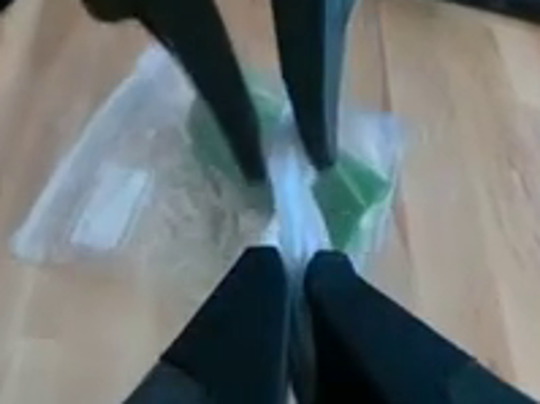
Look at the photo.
sensor-to-surface at (326, 318) distance ... 0.09 m.
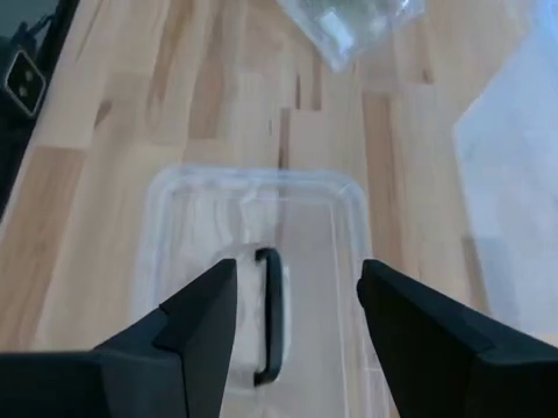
sensor-to-surface at (523, 257) distance ... 0.35 m.
